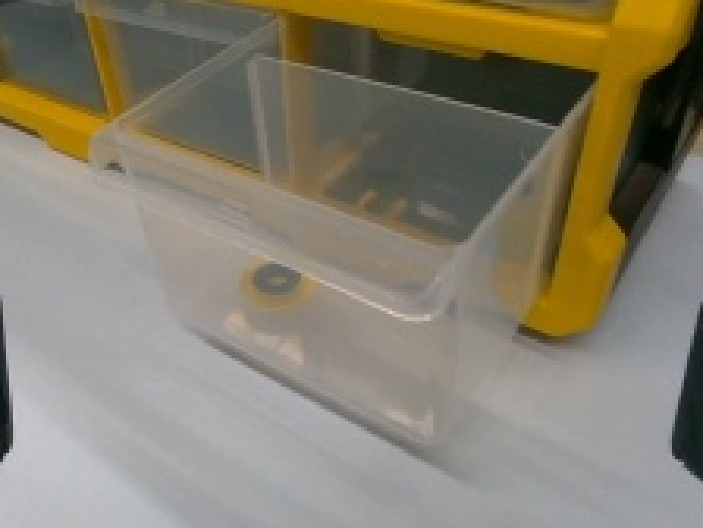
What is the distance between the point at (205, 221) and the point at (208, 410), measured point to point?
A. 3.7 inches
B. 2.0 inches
A
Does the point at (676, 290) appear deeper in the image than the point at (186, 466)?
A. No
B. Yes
B
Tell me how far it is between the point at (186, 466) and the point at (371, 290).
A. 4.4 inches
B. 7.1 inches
A
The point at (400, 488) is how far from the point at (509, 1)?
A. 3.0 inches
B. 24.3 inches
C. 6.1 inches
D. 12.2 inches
C
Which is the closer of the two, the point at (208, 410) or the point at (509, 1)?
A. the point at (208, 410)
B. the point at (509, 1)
B
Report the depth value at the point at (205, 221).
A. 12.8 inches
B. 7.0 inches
B
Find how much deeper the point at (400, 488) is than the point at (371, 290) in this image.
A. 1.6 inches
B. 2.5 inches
B
